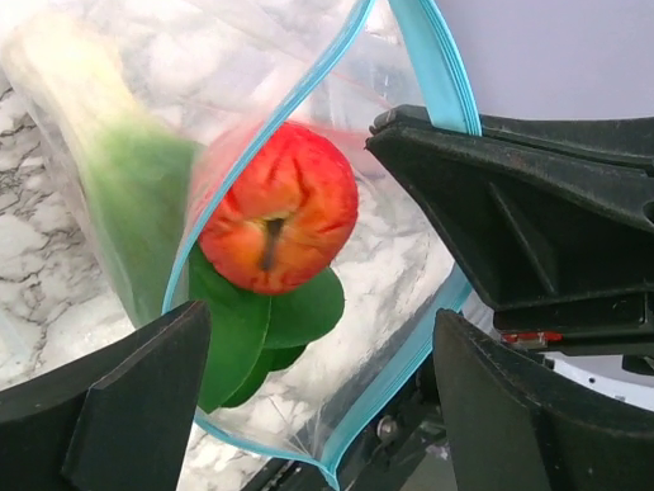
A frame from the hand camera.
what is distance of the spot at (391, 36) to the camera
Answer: Its depth is about 574 mm.
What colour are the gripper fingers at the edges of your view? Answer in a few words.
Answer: Black or very dark grey
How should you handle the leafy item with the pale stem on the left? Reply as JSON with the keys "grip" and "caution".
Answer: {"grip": "gentle, around the thick pale stem", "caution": "avoid crushing or bending the green leaves"}
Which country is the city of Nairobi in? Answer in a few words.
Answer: Kenya
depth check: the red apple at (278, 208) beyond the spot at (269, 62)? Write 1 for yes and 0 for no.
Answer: 0
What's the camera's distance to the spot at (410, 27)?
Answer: I'd say 132 mm.
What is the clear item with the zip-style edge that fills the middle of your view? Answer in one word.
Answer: Bag
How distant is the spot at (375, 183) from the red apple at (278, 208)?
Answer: Somewhere around 378 mm.
